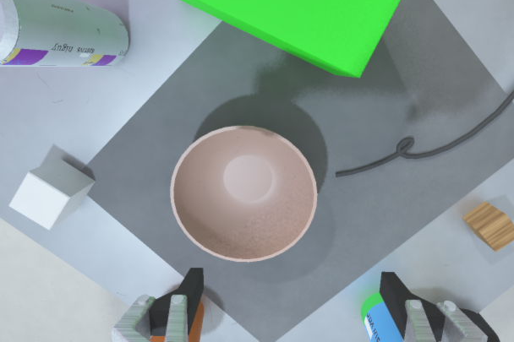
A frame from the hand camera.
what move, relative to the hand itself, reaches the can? 147 mm left, 135 mm up, 60 mm forward
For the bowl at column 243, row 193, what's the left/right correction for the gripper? 40 mm left
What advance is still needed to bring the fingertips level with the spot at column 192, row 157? 129 mm
